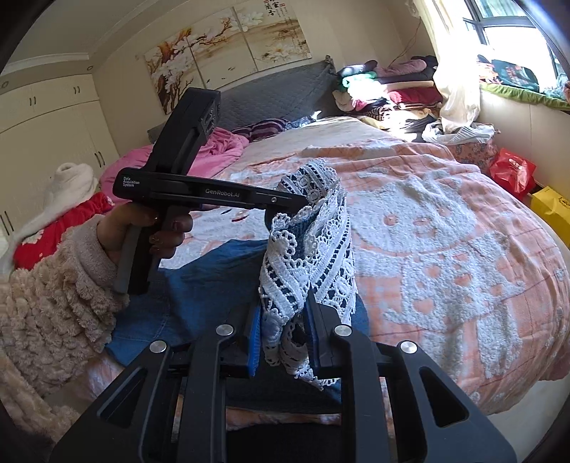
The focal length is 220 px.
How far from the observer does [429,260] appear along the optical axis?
0.21m

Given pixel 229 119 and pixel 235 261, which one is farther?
pixel 229 119

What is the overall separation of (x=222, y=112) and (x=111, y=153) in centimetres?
173.7

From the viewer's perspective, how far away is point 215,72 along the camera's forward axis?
5.948 ft

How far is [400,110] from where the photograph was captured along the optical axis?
1294 mm

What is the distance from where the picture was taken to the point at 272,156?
3.061 feet

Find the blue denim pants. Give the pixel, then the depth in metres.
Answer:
[200, 281], 0.277 metres

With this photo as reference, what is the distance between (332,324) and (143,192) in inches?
6.33

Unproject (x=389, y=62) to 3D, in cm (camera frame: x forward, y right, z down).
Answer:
(152.0, 110.8, -178.3)

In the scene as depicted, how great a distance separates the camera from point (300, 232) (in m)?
0.14

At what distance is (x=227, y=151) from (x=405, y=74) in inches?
61.08

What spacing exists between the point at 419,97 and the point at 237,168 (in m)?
1.50

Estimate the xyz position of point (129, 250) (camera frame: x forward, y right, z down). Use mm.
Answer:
(181, -154, 16)

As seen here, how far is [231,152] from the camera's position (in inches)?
46.78

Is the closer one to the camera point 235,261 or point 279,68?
point 235,261

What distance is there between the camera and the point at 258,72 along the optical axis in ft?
5.99

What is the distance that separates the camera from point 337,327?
0.08 meters

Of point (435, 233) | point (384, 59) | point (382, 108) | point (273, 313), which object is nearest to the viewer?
point (273, 313)
